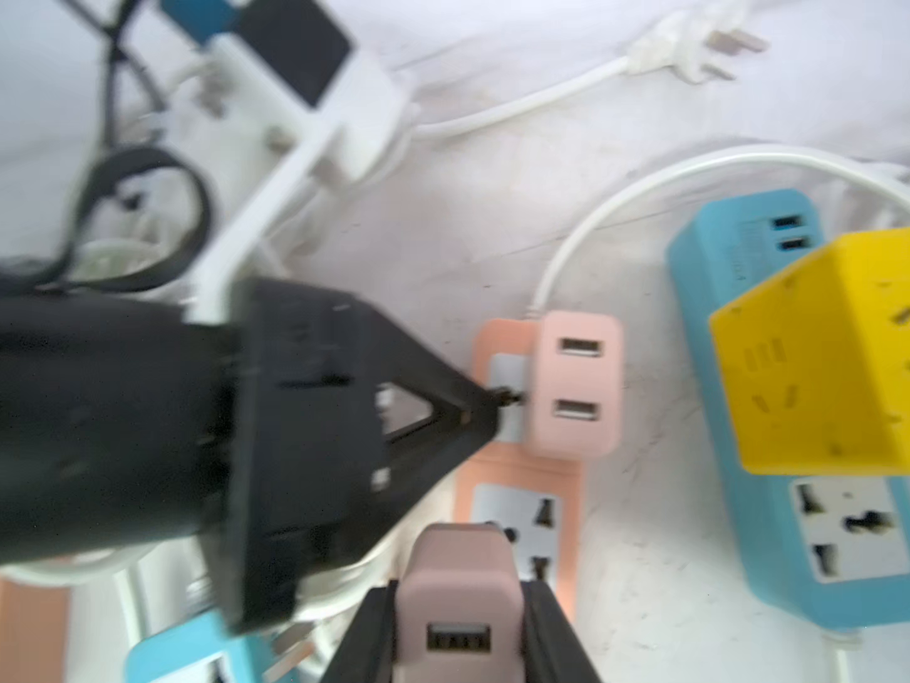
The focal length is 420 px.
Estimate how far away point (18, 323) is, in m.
0.080
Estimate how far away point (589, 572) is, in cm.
18.5
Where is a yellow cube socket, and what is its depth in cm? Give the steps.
Pixel: (889, 353)
Edges: (880, 231), (903, 473)
Size in the image = sqrt((903 - 880)^2 + (473 - 231)^2) = 243 px
Physical size ≈ 6.0 cm
Depth = focal length * physical size / size in the image = 420 * 6.0 / 243 = 10.4 cm
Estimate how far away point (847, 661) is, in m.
0.170
